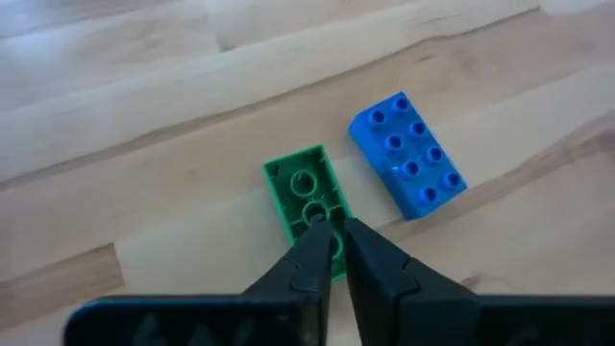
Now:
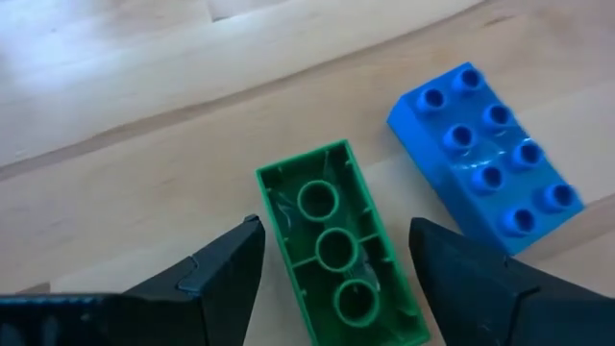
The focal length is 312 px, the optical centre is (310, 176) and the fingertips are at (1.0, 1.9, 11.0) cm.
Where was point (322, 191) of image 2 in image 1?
[306, 177]
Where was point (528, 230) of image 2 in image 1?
[432, 201]
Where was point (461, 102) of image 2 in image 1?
[395, 119]
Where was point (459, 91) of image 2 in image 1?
[394, 112]
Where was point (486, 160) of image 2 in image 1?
[409, 158]
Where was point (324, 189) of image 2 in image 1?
[307, 176]
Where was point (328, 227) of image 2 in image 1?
[310, 200]
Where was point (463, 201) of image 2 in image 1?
[394, 182]
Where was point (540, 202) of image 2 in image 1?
[440, 184]
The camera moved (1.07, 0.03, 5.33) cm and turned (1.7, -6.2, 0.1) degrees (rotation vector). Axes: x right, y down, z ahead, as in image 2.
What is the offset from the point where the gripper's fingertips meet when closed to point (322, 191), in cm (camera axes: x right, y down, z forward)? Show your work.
Same point in image 1: (306, 177)
Lens distortion: small
Without the rotation = (306, 177) rotated by (-1.7, 6.2, -0.1) degrees = (340, 186)
Shift in x = 340 − 322 = 18 px
Pixels from centre = 340 − 310 = 30 px
Depth = (focal length × move right − pixels from centre × move ahead) / shift = (312 × 1.07 − 30 × 5.33) / 18 = (333.84 − 159.9) / 18 = 173.94 / 18 = 9.7 cm
Right of the camera = (x − centre x) × depth / focal length = (322 − 310) × 9.7 / 312 = 0.4 cm
Down from the camera = (y − centre y) × depth / focal length = (191 − 176) × 9.7 / 312 = 0.5 cm
From the fingertips = (right, down, depth) − fingertips = (0.4, 0.5, 9.7) − (1.0, 1.9, 11.0) = (-0.6, -1.4, -1.3) cm
Would closing now pinch that exact spot? maybe
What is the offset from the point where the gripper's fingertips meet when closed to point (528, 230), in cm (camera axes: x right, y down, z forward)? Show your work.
Same point in image 1: (432, 201)
Lens distortion: small
Without the rotation = (432, 201) rotated by (-1.7, 6.2, -0.1) degrees = (473, 212)
Shift in x = 473 − 528 = -55 px
Pixels from centre = 473 − 310 = 163 px
Depth = (focal length × move right − pixels from centre × move ahead) / shift = (312 × 1.07 − 163 × 5.33) / (-55) = (333.84 − 868.79) / (-55) = -534.95 / (-55) = 9.7 cm
Right of the camera = (x − centre x) × depth / focal length = (528 − 310) × 9.7 / 312 = 6.8 cm
Down from the camera = (y − centre y) × depth / focal length = (230 − 176) × 9.7 / 312 = 1.7 cm
From the fingertips = (right, down, depth) − fingertips = (6.8, 1.7, 9.7) − (1.0, 1.9, 11.0) = (5.8, -0.2, -1.3) cm
Would closing now pinch that exact spot? no
